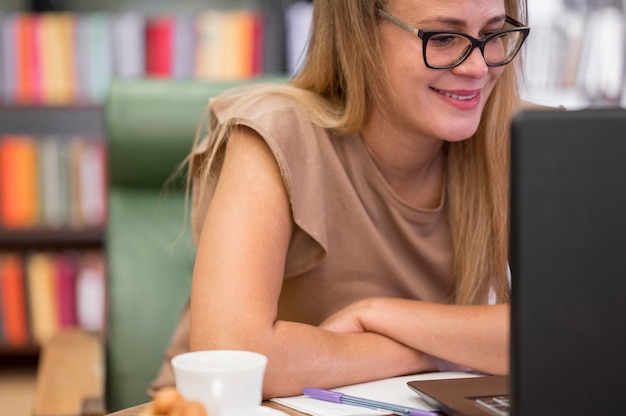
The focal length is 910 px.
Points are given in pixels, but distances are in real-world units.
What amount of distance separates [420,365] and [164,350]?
66 centimetres

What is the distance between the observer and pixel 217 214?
1116 millimetres

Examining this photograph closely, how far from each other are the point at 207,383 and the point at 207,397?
0.04 feet

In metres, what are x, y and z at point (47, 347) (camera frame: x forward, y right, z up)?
(1.59, -0.46, -0.24)

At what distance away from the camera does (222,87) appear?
171 centimetres

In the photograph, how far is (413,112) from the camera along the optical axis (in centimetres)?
123

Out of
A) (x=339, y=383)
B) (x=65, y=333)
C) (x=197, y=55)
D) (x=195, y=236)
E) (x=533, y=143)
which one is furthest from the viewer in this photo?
(x=197, y=55)

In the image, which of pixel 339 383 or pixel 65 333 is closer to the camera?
pixel 339 383

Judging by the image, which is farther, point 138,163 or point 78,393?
point 138,163

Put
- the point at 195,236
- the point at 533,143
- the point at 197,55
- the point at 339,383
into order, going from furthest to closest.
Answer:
the point at 197,55 > the point at 195,236 > the point at 339,383 > the point at 533,143

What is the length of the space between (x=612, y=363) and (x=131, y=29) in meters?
2.45

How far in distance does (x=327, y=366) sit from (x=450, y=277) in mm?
398

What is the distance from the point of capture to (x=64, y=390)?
1393 millimetres

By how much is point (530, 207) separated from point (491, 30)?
2.00ft

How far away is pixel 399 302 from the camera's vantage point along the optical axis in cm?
113

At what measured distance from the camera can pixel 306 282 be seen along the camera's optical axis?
4.26 feet

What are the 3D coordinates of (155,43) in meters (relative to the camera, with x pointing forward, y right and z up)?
(2.93, -0.51, 0.53)

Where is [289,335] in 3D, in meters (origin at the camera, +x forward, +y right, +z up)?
(1.05, -0.03, -0.15)

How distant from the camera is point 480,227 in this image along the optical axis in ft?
4.38

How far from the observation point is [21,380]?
3086mm

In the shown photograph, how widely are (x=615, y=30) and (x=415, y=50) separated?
6.16ft

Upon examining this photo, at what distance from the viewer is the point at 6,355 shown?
3.24 m
